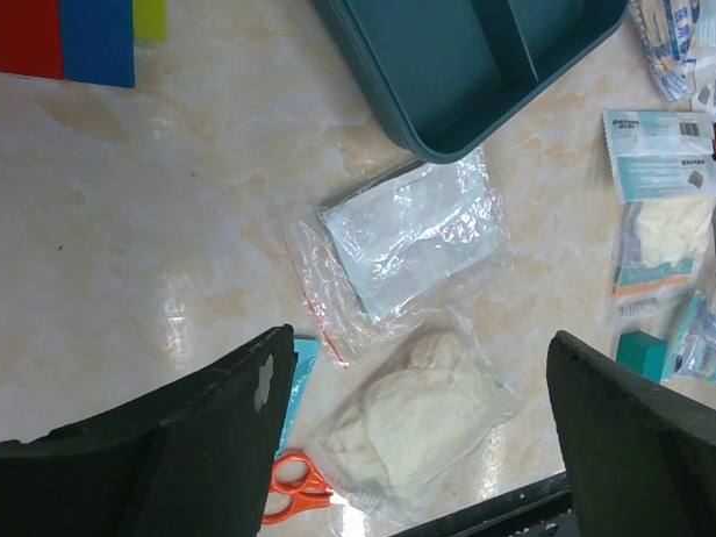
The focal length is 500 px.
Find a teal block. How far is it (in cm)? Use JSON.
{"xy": [642, 349], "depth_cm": 37.3}
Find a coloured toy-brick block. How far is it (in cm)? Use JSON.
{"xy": [12, 40], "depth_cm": 14.3}
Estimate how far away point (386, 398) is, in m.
0.281
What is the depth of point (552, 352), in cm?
14.2
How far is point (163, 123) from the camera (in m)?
0.196
